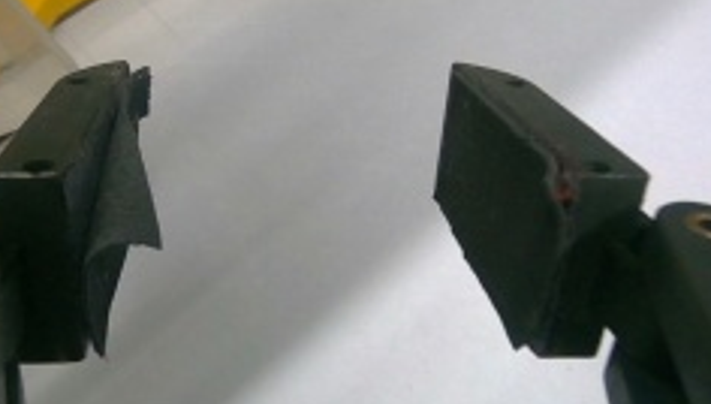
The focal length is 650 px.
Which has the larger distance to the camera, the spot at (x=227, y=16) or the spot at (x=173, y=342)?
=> spot at (x=227, y=16)
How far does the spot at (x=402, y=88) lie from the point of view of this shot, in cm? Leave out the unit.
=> 24.2
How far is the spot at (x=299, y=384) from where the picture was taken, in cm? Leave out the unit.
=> 20.2
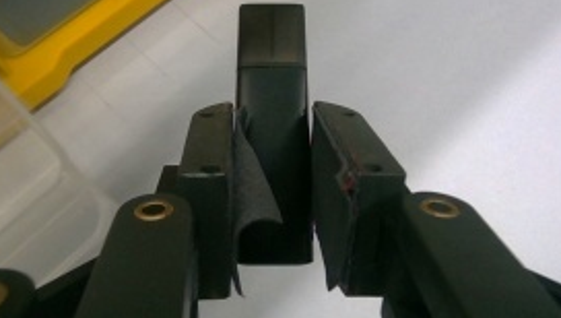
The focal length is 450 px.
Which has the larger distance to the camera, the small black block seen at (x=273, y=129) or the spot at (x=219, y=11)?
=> spot at (x=219, y=11)
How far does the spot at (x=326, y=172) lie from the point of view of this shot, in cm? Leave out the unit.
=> 9.6
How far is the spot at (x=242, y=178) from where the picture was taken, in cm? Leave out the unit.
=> 9.6
